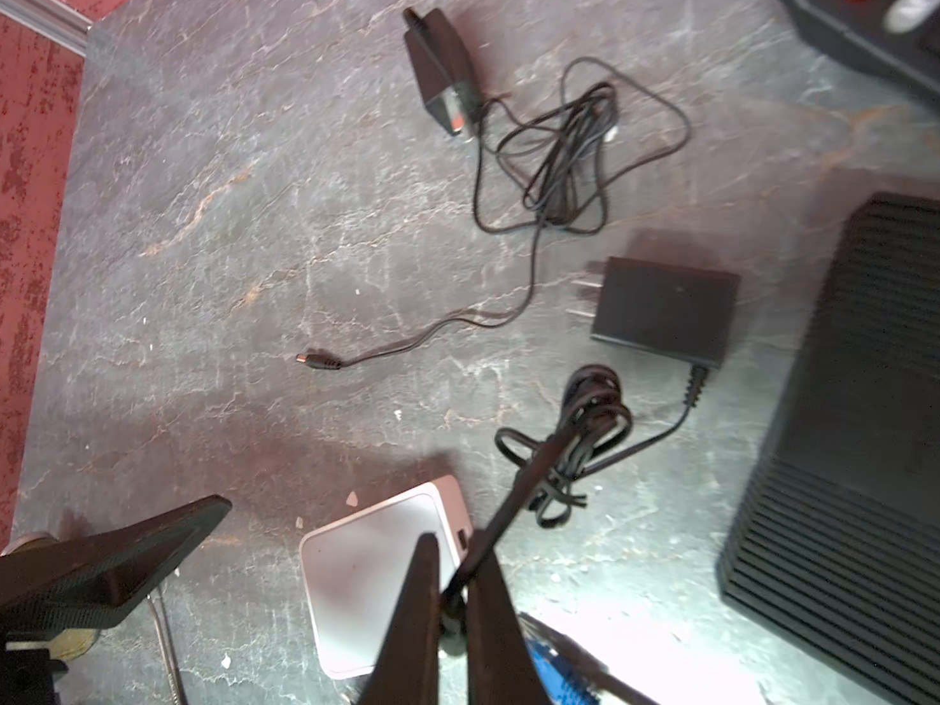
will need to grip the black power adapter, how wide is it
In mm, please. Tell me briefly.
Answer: The black power adapter measures 34 millimetres across.
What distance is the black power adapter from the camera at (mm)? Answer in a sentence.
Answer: Seen from the camera, the black power adapter lies at a depth of 168 millimetres.
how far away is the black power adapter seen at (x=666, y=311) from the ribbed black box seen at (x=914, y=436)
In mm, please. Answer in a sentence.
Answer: The estimated distance from the black power adapter to the ribbed black box is 77 millimetres.
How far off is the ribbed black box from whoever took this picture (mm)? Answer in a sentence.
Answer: Relative to the camera, the ribbed black box sits at a depth of 130 millimetres.
